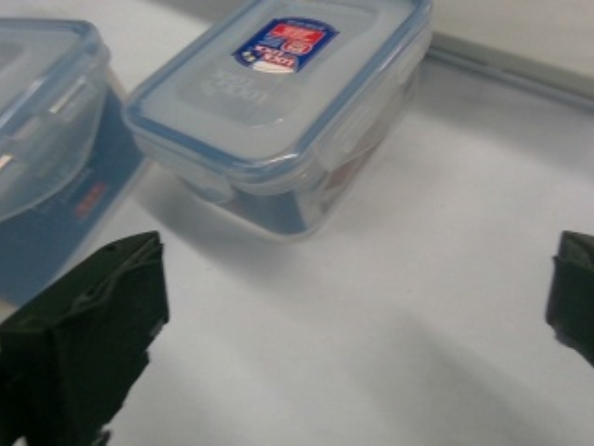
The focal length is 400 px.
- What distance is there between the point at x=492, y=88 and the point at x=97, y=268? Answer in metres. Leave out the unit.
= 0.202
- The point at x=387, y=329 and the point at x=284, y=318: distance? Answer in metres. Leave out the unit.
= 0.039
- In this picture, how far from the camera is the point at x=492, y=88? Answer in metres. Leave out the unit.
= 0.202
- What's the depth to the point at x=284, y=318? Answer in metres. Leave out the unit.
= 0.156
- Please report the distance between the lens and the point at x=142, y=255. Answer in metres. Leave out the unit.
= 0.082
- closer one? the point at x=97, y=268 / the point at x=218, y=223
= point at x=97, y=268
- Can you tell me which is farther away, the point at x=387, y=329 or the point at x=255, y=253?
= point at x=255, y=253
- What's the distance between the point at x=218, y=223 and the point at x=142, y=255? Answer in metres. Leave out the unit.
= 0.110
